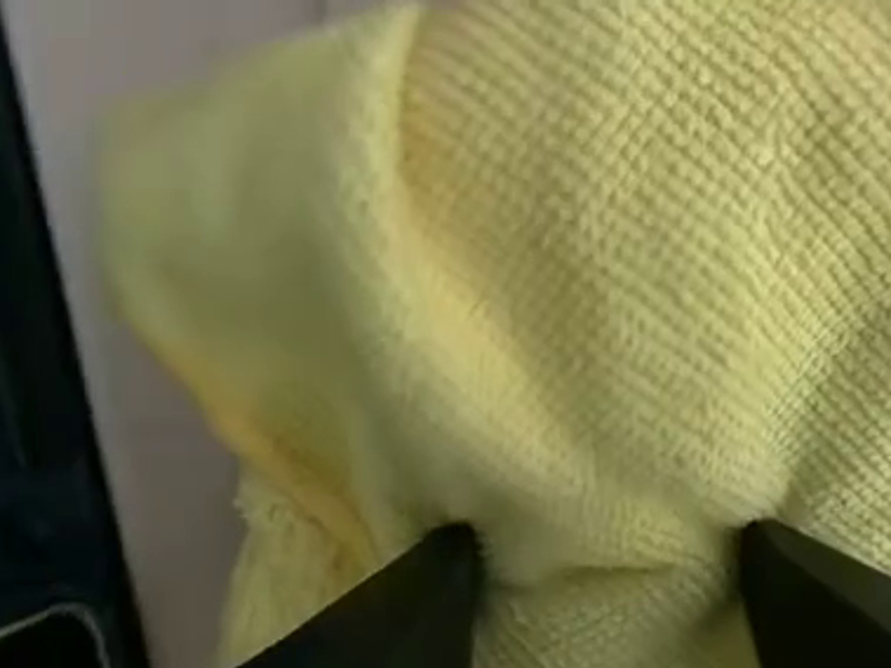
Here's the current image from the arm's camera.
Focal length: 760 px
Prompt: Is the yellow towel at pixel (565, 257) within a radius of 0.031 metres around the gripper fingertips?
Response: No.

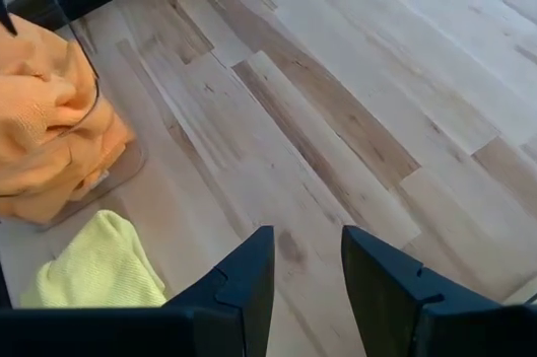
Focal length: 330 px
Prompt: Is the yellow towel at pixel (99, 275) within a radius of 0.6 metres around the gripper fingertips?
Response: Yes.

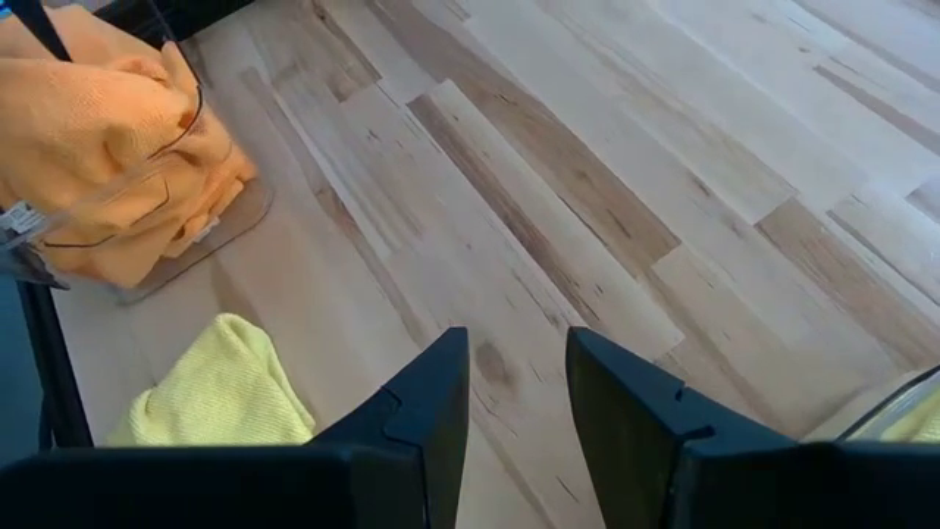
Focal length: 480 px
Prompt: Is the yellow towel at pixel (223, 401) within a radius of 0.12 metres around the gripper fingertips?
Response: No.

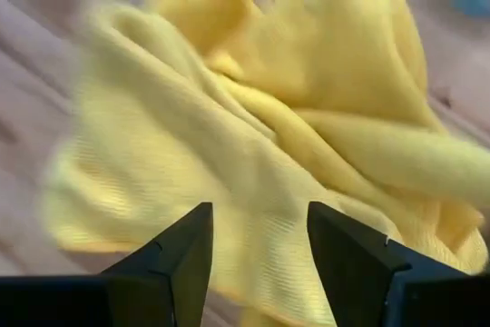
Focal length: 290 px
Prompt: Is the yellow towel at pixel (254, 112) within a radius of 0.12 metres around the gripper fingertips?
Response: Yes.

